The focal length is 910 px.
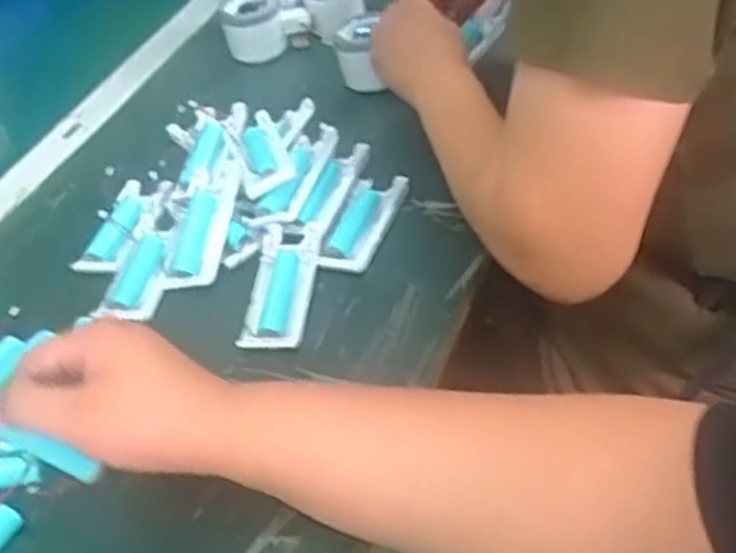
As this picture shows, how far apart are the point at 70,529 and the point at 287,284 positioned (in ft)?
0.658

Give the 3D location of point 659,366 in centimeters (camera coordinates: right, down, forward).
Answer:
(21.7, 6.7, 66.3)

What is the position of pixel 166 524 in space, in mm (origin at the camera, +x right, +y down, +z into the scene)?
(-112, 139, 529)

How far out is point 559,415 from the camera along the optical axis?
470mm

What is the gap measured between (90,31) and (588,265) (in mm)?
940

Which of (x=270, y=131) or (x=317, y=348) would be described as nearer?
(x=317, y=348)

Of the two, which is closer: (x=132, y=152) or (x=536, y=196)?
(x=536, y=196)

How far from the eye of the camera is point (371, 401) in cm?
49.9

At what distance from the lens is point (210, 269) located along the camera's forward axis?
26.38 inches

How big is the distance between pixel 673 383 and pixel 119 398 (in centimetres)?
39.3

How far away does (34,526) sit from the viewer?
548 mm

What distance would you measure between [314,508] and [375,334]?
0.146m

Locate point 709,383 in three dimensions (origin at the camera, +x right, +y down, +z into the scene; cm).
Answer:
(24.7, 7.7, 64.2)

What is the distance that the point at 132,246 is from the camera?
0.703 meters

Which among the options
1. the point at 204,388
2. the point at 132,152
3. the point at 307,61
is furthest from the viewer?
the point at 307,61

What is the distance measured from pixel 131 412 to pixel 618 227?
29.0cm

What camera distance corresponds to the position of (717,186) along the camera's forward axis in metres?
0.549

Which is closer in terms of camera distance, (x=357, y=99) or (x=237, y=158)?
(x=237, y=158)

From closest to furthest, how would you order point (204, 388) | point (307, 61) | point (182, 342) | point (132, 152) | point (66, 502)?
point (204, 388) < point (66, 502) < point (182, 342) < point (132, 152) < point (307, 61)

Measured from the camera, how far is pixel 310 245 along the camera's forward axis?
0.669 metres

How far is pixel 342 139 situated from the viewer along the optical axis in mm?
759

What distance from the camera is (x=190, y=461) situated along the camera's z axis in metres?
0.491

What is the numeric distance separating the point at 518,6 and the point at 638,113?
8.7 cm
